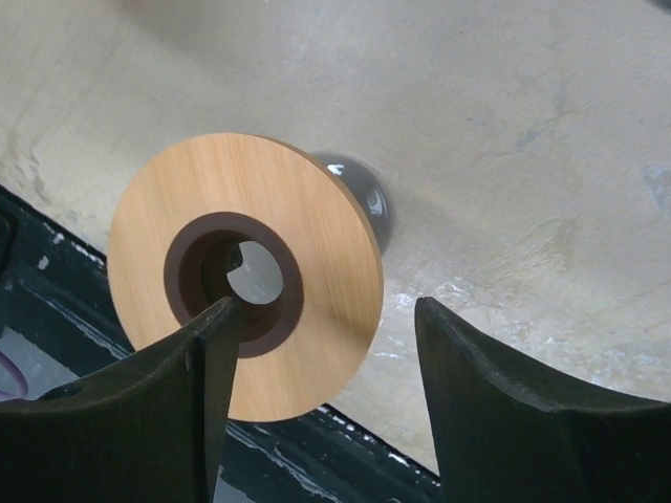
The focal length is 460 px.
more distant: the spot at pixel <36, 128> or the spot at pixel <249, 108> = spot at pixel <36, 128>
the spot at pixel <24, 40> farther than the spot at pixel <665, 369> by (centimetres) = 6.5
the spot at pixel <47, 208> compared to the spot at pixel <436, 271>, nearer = spot at pixel <436, 271>
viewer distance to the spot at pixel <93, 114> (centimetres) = 34.5
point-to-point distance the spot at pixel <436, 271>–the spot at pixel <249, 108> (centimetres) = 16.9
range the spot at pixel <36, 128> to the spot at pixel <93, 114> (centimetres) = 5.8
